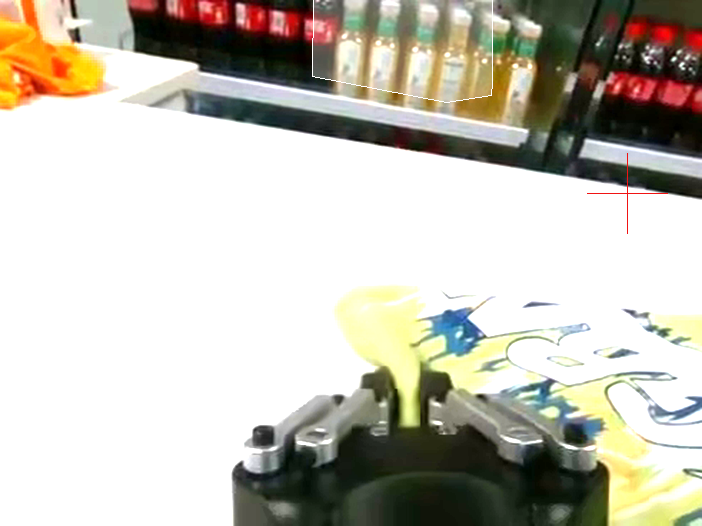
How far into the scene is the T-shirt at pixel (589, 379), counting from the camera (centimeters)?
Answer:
22.8 cm.
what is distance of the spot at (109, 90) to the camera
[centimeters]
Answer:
58.9 cm.
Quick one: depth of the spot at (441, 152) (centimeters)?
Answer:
119.7 cm.
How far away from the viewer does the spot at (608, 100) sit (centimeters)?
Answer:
97.2 cm.
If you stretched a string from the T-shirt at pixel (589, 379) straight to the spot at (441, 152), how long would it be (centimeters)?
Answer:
103.3 cm.
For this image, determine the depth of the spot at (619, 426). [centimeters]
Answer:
20.5 cm.
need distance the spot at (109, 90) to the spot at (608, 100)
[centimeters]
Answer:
93.3 cm.
